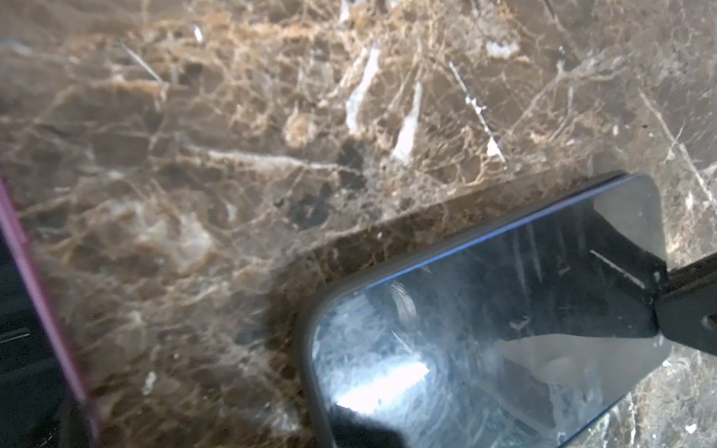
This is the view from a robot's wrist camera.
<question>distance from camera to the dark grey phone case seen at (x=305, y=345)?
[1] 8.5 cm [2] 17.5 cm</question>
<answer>[1]</answer>
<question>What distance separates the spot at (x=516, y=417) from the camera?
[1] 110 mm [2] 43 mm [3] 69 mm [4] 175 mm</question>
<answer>[1]</answer>
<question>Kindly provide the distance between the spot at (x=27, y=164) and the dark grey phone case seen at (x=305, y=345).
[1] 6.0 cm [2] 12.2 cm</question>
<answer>[1]</answer>
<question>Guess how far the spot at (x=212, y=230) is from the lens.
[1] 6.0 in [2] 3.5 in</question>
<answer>[2]</answer>
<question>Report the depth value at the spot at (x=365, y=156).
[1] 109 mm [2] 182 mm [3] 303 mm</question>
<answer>[1]</answer>
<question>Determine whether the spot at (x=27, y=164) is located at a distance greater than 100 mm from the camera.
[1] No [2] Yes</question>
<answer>[1]</answer>
